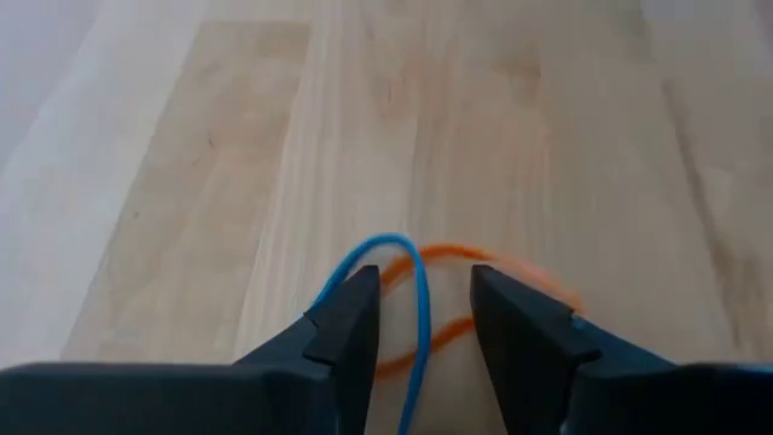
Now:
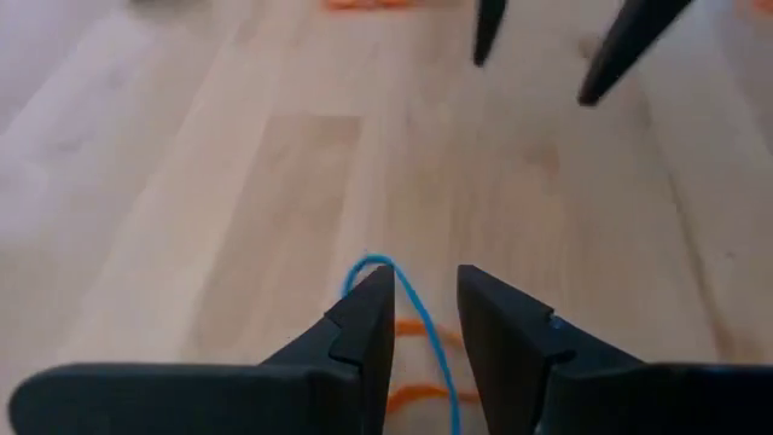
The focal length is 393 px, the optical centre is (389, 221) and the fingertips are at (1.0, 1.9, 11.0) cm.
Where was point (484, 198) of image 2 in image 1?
[453, 118]
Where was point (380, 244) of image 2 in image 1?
[330, 177]
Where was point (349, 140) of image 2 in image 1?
[297, 51]
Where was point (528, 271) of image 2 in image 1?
[502, 200]
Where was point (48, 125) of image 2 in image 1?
out of view
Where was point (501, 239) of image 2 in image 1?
[472, 164]
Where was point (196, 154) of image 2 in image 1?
[110, 68]
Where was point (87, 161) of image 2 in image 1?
out of view
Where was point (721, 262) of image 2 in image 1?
[721, 178]
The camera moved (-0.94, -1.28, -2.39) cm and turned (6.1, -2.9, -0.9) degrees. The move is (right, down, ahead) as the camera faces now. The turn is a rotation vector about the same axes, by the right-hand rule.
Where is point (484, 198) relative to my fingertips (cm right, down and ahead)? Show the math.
In image 1: (453, 118)
Lens distortion: small
Corrected for the turn = (453, 118) rotated by (-6.1, 2.9, 0.9) degrees = (473, 162)
Disparity in y = 162 - 198 = -36 px
Pixels from centre = 162 - 221 = -59 px
Depth = (focal length * move down - pixels from centre * move ahead) / disparity = (393 * (-1.28) - (-59) * (-2.39)) / (-36) = (-503.04 - 141.01) / (-36) = -644.05 / (-36) = 17.9 cm
Right of the camera = (x - centre x) * depth / focal length = (484 - 389) * 17.9 / 393 = 4.3 cm
Down from the camera = (y - centre y) * depth / focal length = (198 - 221) * 17.9 / 393 = -1.0 cm
Offset = (right, down, depth) - fingertips = (4.3, -1.0, 17.9) - (1.0, 1.9, 11.0) = (3.3, -2.9, 6.9) cm
Between the fingers? no
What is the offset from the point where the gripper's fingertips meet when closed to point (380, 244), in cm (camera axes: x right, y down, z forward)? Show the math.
In image 1: (330, 177)
Lens distortion: small
Corrected for the turn = (330, 177) rotated by (-6.1, 2.9, 0.9) degrees = (351, 218)
Disparity in x = 351 - 380 = -29 px
Pixels from centre = 351 - 389 = -38 px
Depth = (focal length * move right - pixels from centre * move ahead) / disparity = (393 * (-0.94) - (-38) * (-2.39)) / (-29) = (-369.42 - 90.82) / (-29) = -460.24 / (-29) = 15.9 cm
Right of the camera = (x - centre x) * depth / focal length = (380 - 389) * 15.9 / 393 = -0.4 cm
Down from the camera = (y - centre y) * depth / focal length = (244 - 221) * 15.9 / 393 = 0.9 cm
Offset = (right, down, depth) - fingertips = (-0.4, 0.9, 15.9) - (1.0, 1.9, 11.0) = (-1.4, -1.0, 4.9) cm
Between the fingers? no
